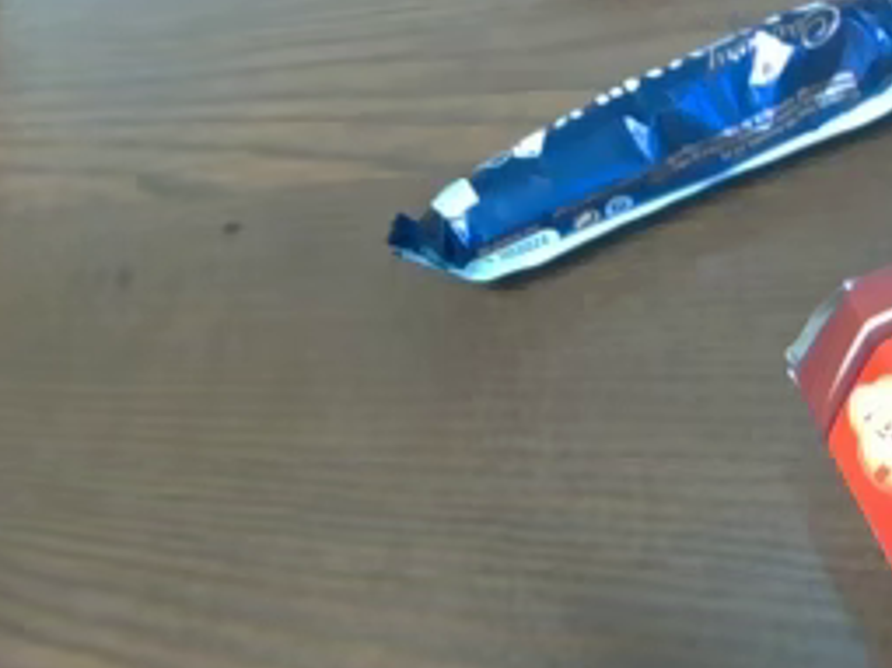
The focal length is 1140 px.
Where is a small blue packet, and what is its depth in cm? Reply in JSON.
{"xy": [816, 71], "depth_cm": 27.3}
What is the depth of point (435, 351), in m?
0.295
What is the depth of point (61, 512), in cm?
31.2
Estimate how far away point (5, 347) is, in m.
0.365
